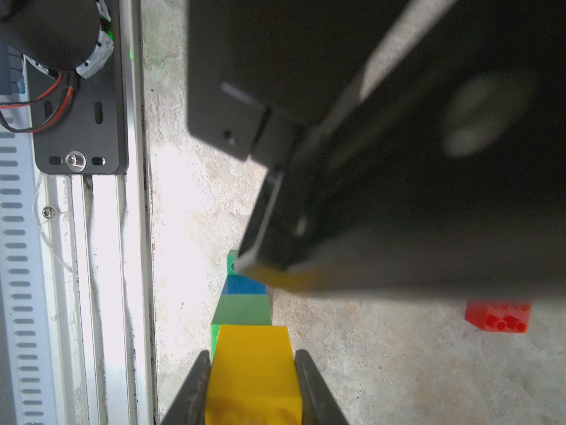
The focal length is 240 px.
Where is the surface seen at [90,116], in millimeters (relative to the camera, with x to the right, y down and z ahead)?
(-152, -71, 173)

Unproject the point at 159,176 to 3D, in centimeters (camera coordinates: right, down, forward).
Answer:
(-10.8, -2.9, 19.6)

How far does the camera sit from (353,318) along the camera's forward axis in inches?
8.88

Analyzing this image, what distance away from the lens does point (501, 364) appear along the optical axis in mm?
245

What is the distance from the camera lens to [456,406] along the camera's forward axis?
0.245 m

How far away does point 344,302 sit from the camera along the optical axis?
0.223 m

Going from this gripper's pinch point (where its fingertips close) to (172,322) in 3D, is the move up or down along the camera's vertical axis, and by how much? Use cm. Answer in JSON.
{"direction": "down", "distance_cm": 4.1}

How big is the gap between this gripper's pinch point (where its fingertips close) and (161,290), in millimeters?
151

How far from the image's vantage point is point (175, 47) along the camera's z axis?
18.8cm

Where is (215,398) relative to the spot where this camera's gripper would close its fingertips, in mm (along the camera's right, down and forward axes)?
(-10, -1, -23)

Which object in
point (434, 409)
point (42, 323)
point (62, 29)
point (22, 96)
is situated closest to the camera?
point (62, 29)

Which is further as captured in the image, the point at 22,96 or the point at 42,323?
the point at 42,323

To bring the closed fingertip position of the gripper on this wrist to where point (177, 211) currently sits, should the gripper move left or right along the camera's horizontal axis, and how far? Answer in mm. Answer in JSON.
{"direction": "left", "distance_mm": 82}

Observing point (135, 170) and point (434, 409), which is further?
point (434, 409)

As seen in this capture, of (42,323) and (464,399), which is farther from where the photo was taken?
(464,399)

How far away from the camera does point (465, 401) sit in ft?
0.804

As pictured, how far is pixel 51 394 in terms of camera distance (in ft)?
0.647

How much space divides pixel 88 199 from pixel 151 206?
0.190 feet

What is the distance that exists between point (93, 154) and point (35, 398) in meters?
0.229

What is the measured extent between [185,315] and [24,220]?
161 millimetres

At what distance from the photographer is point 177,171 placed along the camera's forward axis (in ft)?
0.646

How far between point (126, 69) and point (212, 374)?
216 mm

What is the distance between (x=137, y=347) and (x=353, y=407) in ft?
0.701

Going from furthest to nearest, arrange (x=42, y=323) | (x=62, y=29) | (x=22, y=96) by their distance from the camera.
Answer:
(x=42, y=323) → (x=22, y=96) → (x=62, y=29)

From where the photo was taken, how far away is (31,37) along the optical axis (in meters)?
0.122

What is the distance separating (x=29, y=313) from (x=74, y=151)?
149 mm

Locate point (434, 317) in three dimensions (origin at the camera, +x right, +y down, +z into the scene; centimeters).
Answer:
(13.7, 9.0, 23.4)
